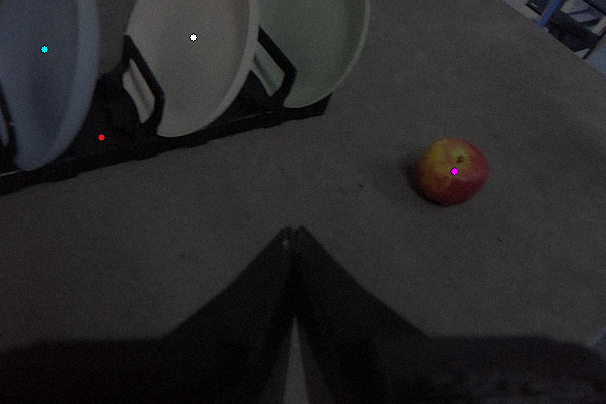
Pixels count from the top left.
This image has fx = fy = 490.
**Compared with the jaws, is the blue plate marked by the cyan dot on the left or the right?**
left

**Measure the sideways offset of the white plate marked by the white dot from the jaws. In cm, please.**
left: 10.9

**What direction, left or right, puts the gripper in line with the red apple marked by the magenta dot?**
right

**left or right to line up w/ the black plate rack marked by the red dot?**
left

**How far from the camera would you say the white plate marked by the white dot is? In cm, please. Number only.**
53.9

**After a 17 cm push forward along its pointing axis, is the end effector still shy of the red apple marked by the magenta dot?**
Yes

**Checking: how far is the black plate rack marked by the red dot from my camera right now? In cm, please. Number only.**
51.4

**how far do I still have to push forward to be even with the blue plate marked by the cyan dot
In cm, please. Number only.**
35.5

